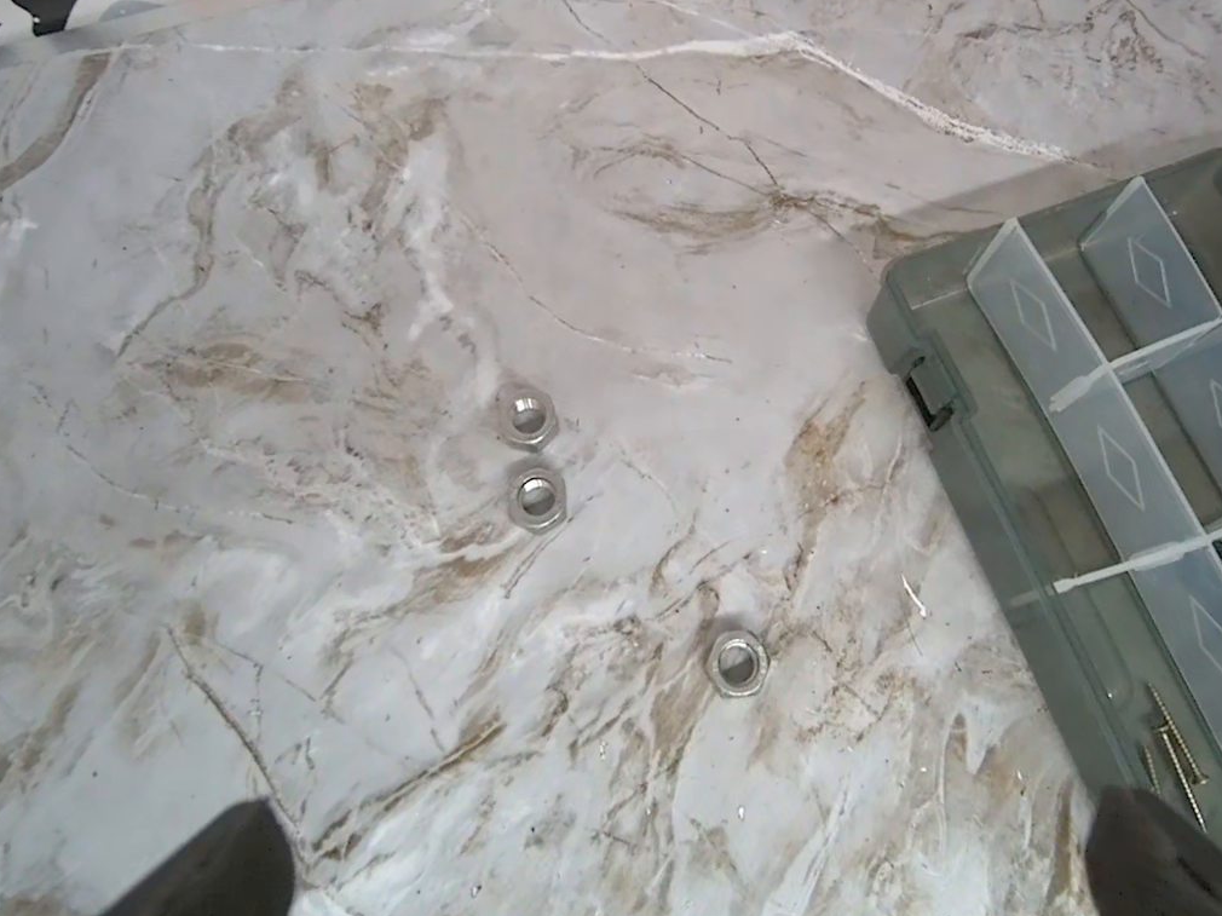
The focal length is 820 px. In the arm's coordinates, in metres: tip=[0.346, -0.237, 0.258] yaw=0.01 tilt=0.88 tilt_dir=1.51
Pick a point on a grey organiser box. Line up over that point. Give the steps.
Grey organiser box: pixel (1214, 375)
Where the gripper would land: (635, 797)
Gap right in the image ≈ 0.254 m
Gap up in the image ≈ 0.156 m
Image right, in the arm's axes = (cos(yaw), sin(yaw)) = (cos(0.01), sin(0.01)) = (1.000, 0.010)
Image up, in the arm's axes = (-sin(yaw), cos(yaw)) = (-0.010, 1.000)
Move = gap right × image right + gap up × image up = 0.254 × (1.000, 0.010) + 0.156 × (-0.010, 1.000) = (0.252, 0.159) m
Target = tip + move = (0.346, -0.237) + (0.252, 0.159) = (0.598, -0.078) m
Length of the move = √(0.252² + 0.159²) = 0.298 m
Lined up to begin with (within 0.02 m)? 0.298 ≥ 0.02, so no
